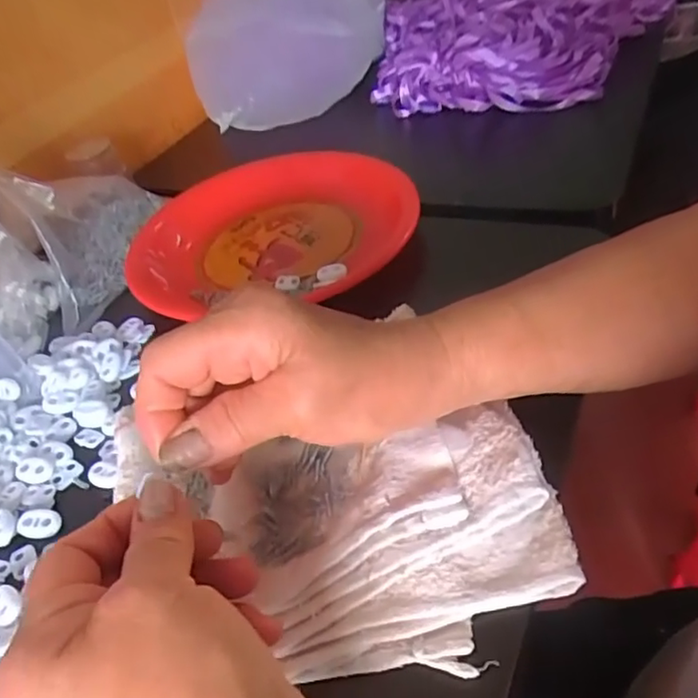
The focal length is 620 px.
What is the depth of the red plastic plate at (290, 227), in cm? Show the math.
Opposite edges: (126, 256), (419, 213)
Real size ≈ 23.4 cm
Size in the image = √((419 - 126)² + (256 - 213)²) = 296 px
Depth = focal length · real size / size in the image = 620 · 23.4 / 296 = 49.0 cm
